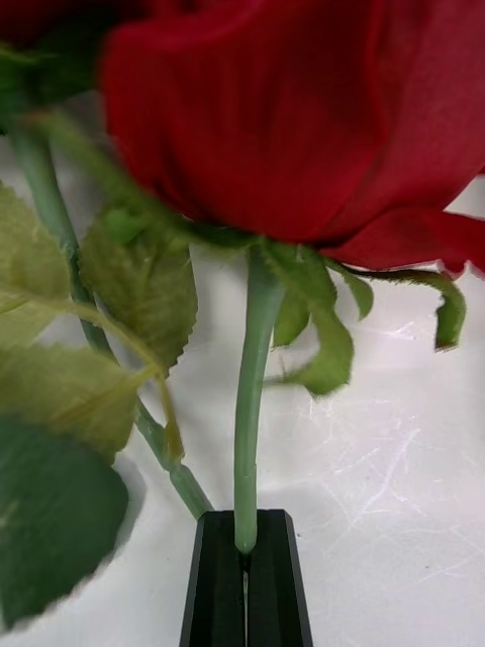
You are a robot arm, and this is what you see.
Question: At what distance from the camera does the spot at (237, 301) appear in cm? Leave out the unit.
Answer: 11.1

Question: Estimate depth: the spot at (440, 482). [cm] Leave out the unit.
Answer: 12.2

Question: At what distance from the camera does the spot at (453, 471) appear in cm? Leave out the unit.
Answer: 12.2

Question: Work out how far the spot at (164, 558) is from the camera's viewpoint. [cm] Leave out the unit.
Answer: 11.5

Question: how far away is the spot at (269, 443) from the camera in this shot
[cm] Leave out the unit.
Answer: 11.5

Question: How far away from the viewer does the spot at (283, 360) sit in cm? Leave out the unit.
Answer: 11.4

